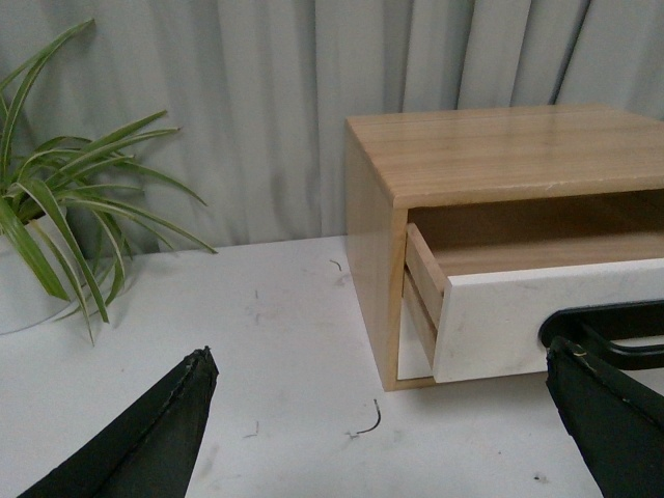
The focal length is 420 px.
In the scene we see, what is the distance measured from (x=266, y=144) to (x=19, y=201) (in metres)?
0.30

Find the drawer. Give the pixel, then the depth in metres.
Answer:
(498,316), 0.239 metres

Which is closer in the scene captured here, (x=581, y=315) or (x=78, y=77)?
(x=581, y=315)

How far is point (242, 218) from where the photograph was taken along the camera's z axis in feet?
2.12

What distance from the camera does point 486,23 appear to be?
20.02 inches

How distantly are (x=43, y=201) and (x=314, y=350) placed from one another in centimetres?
32.1

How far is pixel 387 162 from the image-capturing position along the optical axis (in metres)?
0.36

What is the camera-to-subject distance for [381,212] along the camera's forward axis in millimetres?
340

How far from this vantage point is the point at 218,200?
0.62m

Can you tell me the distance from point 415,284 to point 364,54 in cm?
35.1

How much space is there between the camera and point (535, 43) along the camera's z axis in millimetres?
537

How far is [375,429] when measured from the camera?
372mm

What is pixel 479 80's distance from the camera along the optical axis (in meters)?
0.55

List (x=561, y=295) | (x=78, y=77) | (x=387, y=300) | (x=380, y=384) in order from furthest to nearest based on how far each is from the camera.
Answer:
(x=78, y=77)
(x=380, y=384)
(x=387, y=300)
(x=561, y=295)

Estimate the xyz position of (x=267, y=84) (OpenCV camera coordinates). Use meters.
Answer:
(-0.084, -0.222, 0.537)

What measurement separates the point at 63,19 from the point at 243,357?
44.2 centimetres

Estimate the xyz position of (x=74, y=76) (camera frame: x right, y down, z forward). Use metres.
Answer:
(-0.320, -0.222, 0.509)

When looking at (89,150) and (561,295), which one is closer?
(561,295)
